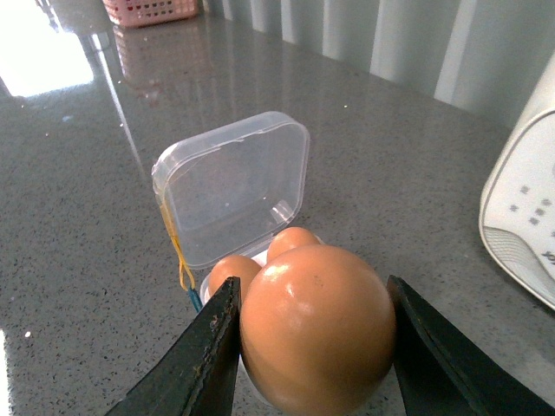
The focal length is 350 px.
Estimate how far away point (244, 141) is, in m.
0.202
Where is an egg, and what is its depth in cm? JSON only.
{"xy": [316, 321], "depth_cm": 7.4}
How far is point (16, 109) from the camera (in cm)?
60.0
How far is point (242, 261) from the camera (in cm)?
23.3
